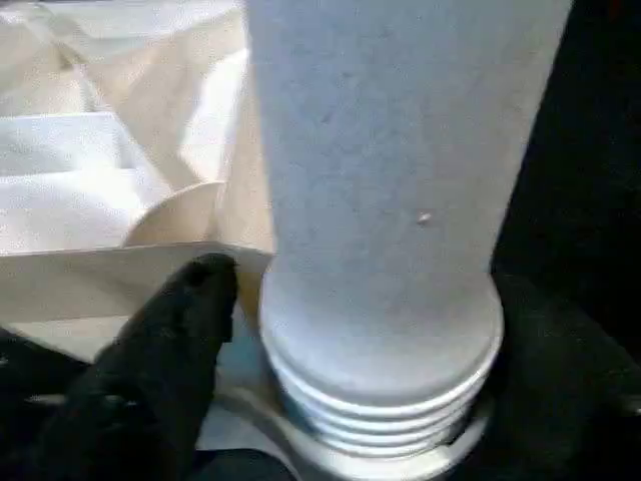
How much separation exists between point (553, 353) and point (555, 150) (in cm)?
18.7

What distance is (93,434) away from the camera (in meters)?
0.052

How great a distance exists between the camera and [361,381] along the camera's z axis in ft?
0.237

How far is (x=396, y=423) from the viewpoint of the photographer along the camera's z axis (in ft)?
0.247

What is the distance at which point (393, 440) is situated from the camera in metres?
0.078

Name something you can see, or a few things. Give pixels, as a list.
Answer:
- upright leg (386, 200)

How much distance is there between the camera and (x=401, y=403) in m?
0.073

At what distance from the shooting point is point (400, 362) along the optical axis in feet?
0.231

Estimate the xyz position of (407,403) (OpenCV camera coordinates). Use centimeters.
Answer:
(1.6, 3.0, 7.3)

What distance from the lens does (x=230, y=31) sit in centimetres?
36.4

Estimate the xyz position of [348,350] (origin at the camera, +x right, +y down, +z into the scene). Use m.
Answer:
(0.005, 0.019, 0.070)

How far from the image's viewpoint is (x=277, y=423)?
0.086 metres
